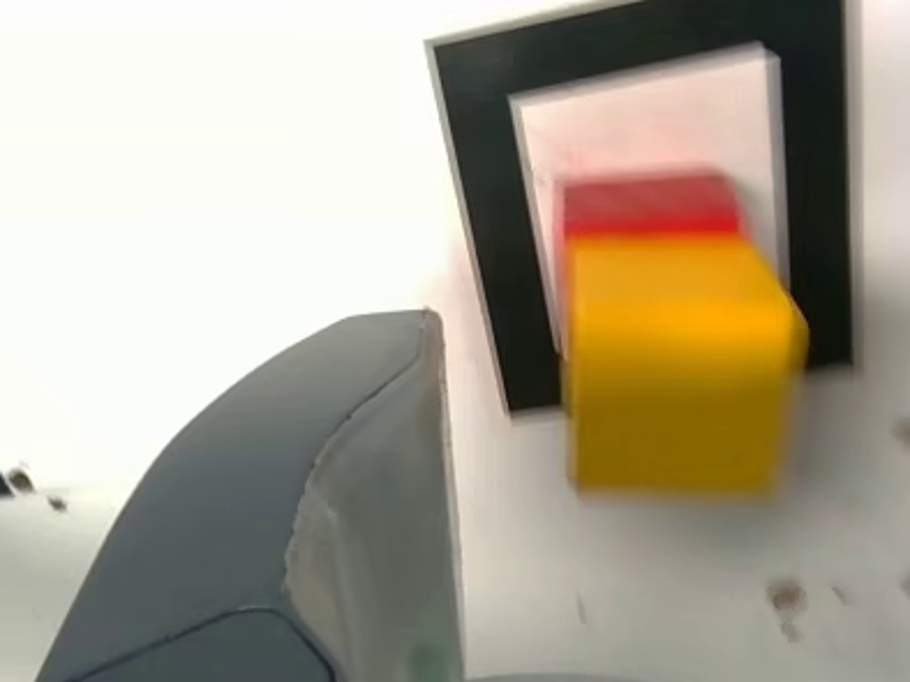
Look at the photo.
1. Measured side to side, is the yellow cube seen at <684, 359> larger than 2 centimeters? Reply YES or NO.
YES
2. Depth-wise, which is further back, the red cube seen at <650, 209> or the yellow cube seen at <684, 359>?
red cube
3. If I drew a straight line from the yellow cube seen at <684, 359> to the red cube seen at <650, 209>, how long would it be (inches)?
2.1
